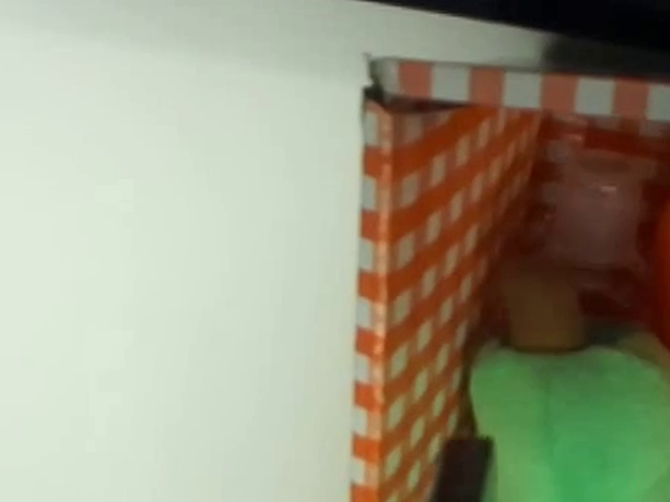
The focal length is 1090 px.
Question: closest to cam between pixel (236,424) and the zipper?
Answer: not in the image

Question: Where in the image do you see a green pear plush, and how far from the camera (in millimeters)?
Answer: (608,474), 202 millimeters

